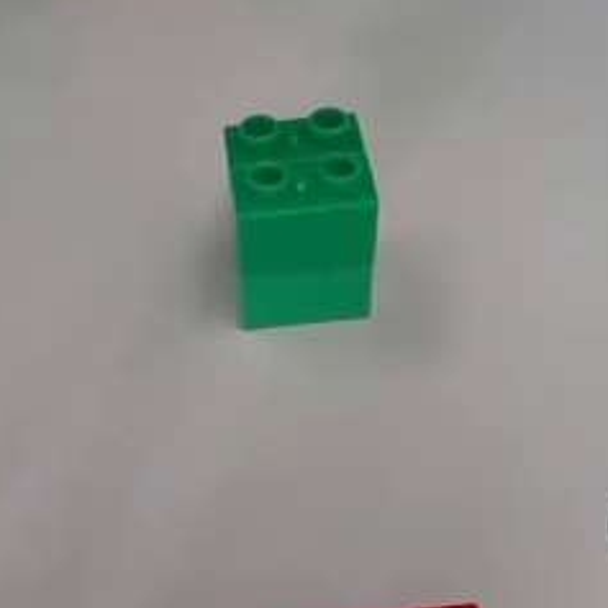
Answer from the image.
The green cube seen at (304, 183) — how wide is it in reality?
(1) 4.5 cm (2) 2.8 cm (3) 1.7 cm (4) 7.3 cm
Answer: 2
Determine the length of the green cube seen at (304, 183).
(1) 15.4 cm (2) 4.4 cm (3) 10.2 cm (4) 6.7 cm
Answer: 2
